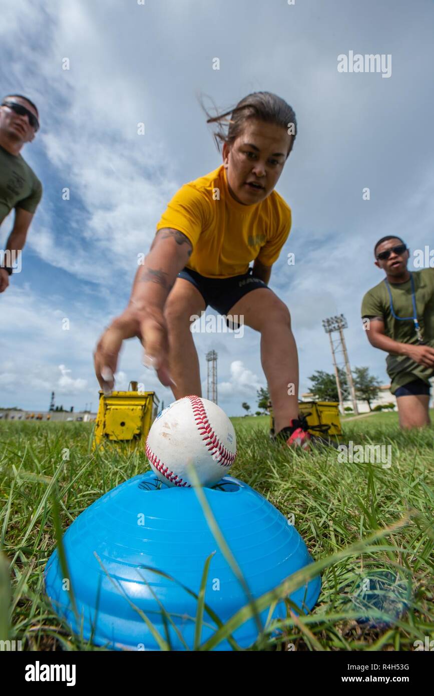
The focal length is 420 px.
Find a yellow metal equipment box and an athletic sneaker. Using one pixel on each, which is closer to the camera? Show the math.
Yellow metal equipment box: at (318, 417), depth ≈ 174.0 cm
Athletic sneaker: at (300, 435), depth ≈ 125.9 cm
Comparison: 125.9 < 174.0
Closer: athletic sneaker
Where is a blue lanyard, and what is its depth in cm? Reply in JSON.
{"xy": [414, 313], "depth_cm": 213.6}
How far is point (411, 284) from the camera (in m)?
2.207
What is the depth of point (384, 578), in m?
0.619
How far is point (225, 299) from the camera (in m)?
1.533
